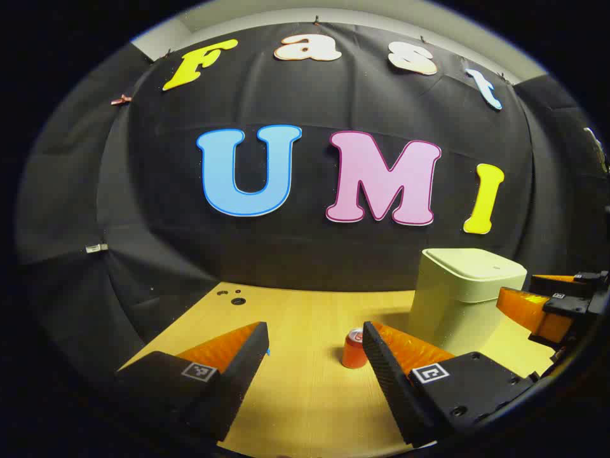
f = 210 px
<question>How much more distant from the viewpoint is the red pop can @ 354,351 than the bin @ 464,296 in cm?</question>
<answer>10.1</answer>
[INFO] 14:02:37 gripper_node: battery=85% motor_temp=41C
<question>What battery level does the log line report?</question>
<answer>The log line reports a battery level of 85%.</answer>
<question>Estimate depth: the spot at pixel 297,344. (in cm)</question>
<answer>45.0</answer>
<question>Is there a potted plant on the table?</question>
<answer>No, there isn't.</answer>
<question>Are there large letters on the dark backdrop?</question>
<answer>Yes, there are.</answer>
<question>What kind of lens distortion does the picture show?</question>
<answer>Wide-angle fisheye curving, with dark corners.</answer>
